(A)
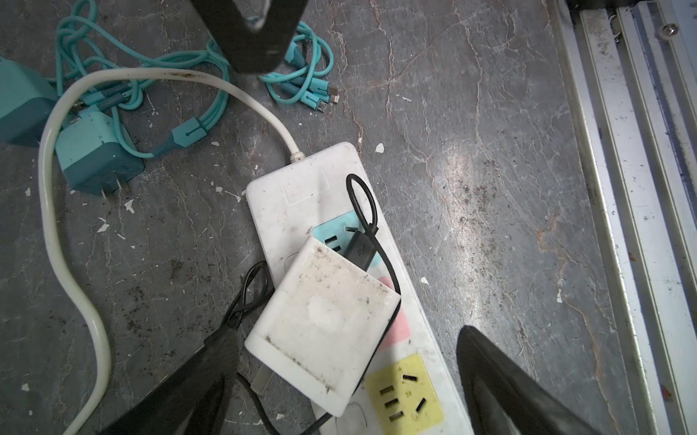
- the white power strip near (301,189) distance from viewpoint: 0.158 meters
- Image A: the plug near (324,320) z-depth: 0.113 meters
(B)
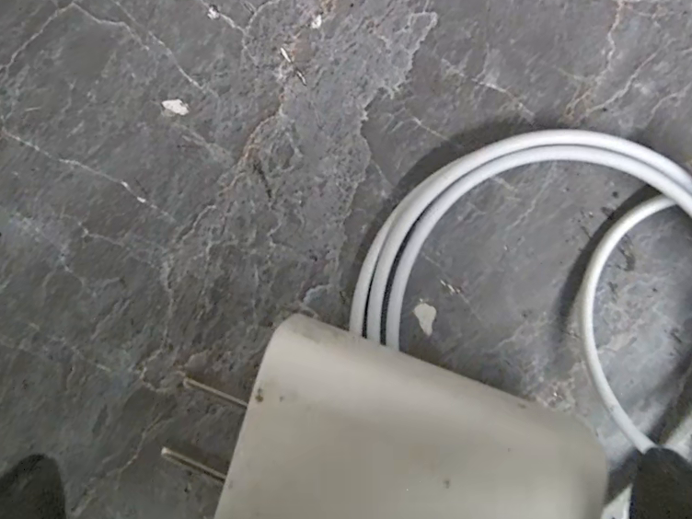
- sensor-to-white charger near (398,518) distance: 0.114 meters
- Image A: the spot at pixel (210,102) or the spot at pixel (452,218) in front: The spot at pixel (452,218)
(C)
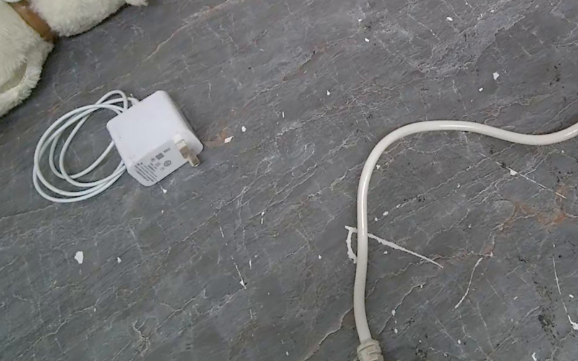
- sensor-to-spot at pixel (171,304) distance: 0.311 meters
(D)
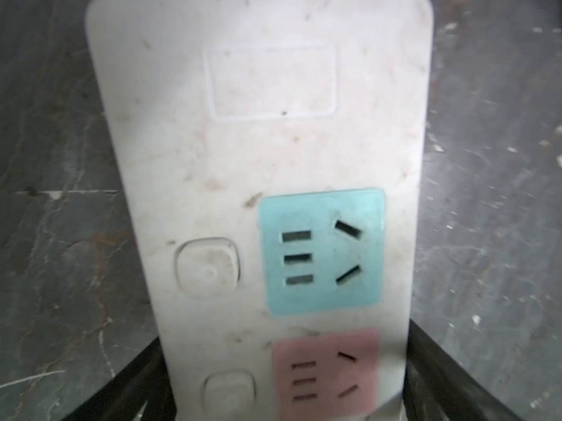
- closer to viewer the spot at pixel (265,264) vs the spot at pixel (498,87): The spot at pixel (265,264)
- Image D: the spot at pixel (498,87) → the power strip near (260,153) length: 0.132 meters
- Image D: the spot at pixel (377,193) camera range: 0.062 meters
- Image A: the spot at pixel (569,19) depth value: 0.206 meters
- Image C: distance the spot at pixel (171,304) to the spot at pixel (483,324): 0.203 meters
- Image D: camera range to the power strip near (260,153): 0.058 meters
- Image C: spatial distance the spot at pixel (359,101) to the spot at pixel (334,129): 0.029 meters
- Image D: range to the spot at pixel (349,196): 0.062 meters
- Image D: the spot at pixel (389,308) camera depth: 0.071 meters
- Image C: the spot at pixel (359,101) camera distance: 0.323 meters
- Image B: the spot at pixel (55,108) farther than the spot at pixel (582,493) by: 0.024 meters
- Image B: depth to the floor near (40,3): 0.133 meters
